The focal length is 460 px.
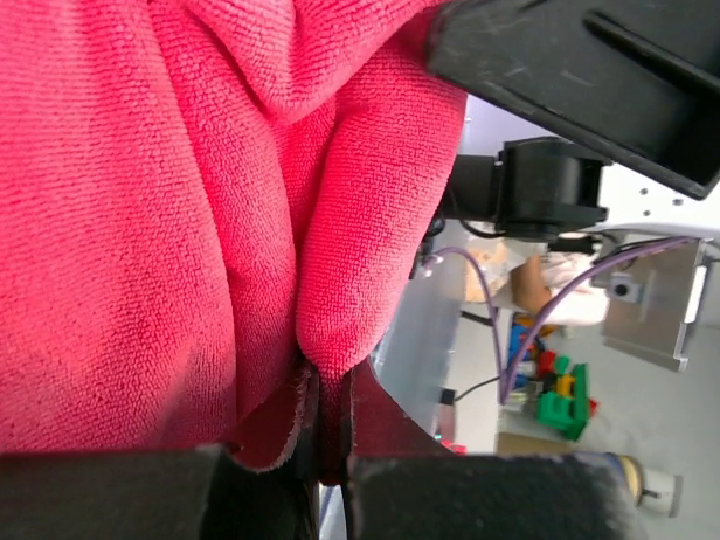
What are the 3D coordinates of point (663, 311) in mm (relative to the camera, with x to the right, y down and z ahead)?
(486, 66, 716)

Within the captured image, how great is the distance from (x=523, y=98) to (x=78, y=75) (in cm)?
8.8

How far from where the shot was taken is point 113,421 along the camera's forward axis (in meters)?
0.098

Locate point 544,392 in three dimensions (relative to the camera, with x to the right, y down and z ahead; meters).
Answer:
(1.101, 0.730, 2.689)

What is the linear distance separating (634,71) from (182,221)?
0.353 feet

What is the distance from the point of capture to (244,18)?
0.287ft

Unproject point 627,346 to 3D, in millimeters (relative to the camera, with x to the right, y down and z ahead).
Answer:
(485, 139, 813)

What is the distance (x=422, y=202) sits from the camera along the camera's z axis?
0.365 feet

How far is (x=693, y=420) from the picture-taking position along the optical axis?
2383 millimetres

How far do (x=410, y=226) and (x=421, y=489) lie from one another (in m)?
0.085

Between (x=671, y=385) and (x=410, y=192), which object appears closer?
(x=410, y=192)

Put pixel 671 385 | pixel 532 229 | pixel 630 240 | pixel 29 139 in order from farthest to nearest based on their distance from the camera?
pixel 671 385 > pixel 630 240 > pixel 532 229 > pixel 29 139

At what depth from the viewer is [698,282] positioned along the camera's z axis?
2.149 ft

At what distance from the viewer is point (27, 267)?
0.254ft

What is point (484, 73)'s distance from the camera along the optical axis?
0.096 meters

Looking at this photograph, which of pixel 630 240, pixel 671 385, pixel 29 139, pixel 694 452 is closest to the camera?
pixel 29 139

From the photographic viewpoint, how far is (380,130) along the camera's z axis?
10.8cm

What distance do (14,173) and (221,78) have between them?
42mm

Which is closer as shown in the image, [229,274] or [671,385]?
[229,274]

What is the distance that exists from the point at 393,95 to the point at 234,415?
9.0 centimetres

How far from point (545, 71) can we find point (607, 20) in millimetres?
17

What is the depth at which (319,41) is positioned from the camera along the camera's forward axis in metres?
0.094
